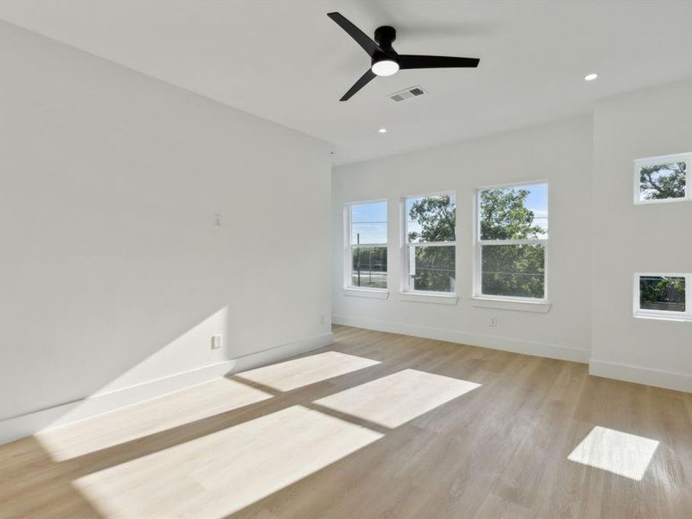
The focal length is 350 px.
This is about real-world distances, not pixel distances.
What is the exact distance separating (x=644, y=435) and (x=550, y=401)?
670 millimetres

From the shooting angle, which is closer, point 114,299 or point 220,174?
point 114,299

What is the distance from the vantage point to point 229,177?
3753 millimetres

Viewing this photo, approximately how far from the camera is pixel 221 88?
333 cm

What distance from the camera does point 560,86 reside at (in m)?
3.25

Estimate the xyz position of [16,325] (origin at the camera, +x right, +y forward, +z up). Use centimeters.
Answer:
(-227, 245, -46)

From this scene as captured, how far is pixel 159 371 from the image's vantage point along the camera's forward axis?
319cm

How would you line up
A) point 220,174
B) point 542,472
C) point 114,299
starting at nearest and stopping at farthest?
point 542,472 < point 114,299 < point 220,174

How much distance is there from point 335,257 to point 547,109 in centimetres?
402

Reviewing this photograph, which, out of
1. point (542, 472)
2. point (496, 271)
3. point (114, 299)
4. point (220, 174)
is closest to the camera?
point (542, 472)

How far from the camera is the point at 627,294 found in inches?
134

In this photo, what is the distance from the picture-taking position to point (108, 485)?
1.96 meters

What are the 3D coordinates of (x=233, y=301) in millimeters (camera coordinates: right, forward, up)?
(-1214, 3780, -452)

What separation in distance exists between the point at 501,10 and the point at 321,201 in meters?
3.07

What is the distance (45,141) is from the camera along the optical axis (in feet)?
8.46

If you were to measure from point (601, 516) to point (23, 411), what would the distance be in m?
3.59

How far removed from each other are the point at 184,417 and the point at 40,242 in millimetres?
1665

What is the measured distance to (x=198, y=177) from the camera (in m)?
3.47

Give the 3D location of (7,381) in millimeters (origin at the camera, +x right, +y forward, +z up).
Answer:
(-2297, 2413, -825)

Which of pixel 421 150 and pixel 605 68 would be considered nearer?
pixel 605 68

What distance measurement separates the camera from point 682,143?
314 cm

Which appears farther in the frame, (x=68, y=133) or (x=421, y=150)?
(x=421, y=150)

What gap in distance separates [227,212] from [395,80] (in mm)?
2130
